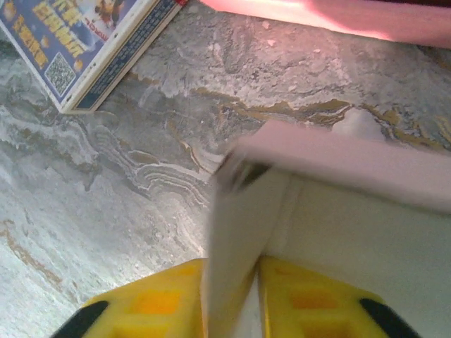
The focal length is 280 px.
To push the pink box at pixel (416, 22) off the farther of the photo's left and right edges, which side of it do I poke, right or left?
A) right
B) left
A

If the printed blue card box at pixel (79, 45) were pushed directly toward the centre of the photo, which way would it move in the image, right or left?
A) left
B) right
B

